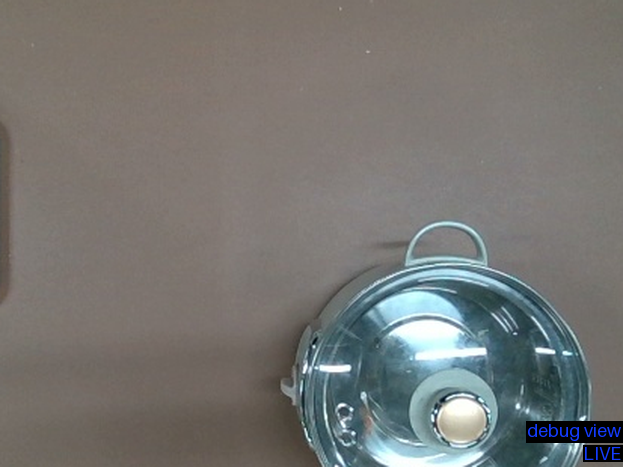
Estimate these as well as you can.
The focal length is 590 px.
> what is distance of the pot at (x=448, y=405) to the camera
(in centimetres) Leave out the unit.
43.9
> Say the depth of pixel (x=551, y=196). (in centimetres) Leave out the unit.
63.2
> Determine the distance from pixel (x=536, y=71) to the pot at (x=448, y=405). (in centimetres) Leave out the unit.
38.7
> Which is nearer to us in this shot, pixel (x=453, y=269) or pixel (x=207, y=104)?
pixel (x=453, y=269)
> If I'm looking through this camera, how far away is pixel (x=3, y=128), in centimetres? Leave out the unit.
64.2
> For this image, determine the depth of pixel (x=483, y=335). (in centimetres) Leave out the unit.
57.9
